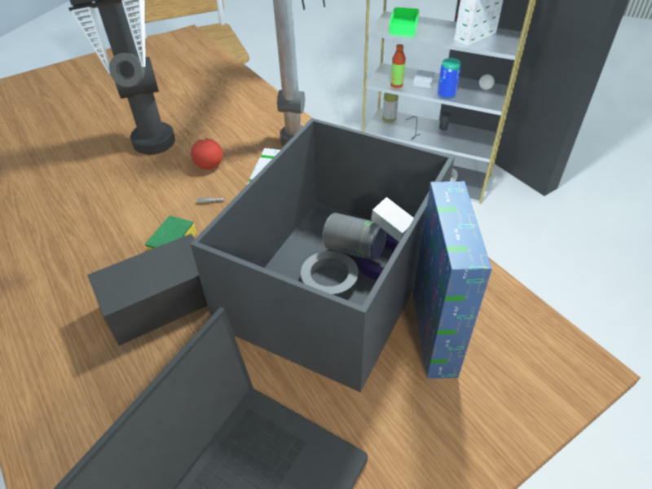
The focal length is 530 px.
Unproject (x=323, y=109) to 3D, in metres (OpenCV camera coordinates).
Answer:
(-0.016, -0.737, 2.895)

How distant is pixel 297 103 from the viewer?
128.3 cm

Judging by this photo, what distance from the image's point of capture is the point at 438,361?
0.864 metres

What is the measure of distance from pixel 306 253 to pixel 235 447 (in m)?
0.428

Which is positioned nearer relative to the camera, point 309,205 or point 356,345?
point 356,345

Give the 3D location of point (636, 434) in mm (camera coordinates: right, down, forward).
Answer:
(933, 571, 1591)

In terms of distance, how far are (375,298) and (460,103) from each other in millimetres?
1512

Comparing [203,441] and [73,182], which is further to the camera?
[73,182]

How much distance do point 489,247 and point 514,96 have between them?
0.666m

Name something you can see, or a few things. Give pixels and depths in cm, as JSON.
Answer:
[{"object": "block", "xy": [391, 218], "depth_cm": 98.4}, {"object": "box", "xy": [449, 279], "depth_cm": 71.7}, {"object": "can", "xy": [354, 236], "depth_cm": 101.7}]

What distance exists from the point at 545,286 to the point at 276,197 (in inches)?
53.56

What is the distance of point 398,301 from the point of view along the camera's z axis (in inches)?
36.92

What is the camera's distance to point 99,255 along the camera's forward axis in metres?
1.120

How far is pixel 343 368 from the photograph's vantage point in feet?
2.824

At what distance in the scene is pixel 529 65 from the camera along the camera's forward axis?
2131 millimetres

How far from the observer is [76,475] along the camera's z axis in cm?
59.4

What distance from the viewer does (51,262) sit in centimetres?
110.8

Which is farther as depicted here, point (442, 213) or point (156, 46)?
point (156, 46)
